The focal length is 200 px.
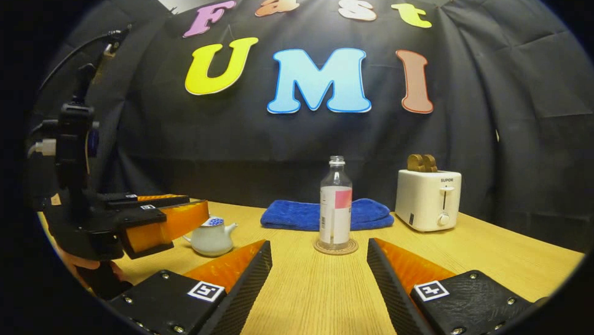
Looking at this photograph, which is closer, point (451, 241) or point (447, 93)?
point (451, 241)

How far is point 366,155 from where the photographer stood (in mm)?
613

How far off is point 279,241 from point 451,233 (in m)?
0.408

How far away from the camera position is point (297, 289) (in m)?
0.222

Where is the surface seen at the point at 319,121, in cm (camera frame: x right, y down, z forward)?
(7.2, -17.3, 62.2)

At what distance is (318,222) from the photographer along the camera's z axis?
47.2cm

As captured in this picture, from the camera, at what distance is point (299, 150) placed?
2.072ft

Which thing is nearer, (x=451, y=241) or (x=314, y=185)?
(x=451, y=241)

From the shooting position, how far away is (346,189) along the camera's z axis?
328mm

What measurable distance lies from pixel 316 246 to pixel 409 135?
53.2 centimetres

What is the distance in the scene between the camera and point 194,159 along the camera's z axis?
678 mm

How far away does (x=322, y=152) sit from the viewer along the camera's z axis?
0.625 metres

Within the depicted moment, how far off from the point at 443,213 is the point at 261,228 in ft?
1.457

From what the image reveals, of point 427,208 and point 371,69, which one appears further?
point 371,69

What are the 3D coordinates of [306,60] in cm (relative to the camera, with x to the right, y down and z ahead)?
(2.4, -44.9, 62.4)

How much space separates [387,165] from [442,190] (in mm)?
274

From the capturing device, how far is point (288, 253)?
0.339 m

